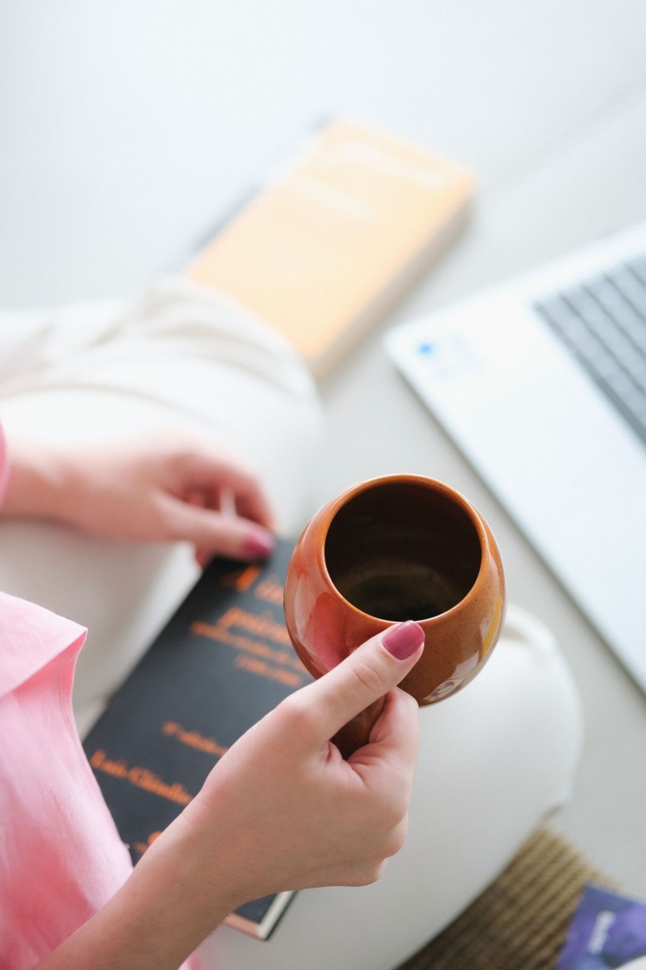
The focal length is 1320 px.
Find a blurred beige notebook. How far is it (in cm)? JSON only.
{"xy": [336, 238], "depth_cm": 81.2}
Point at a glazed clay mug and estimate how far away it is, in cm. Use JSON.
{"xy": [396, 584], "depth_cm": 49.0}
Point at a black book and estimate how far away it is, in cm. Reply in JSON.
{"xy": [197, 707], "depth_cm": 57.0}
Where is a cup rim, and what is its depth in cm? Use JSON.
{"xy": [406, 480], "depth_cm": 45.3}
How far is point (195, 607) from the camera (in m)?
0.602
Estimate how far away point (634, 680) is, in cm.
60.5
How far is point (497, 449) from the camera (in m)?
0.652
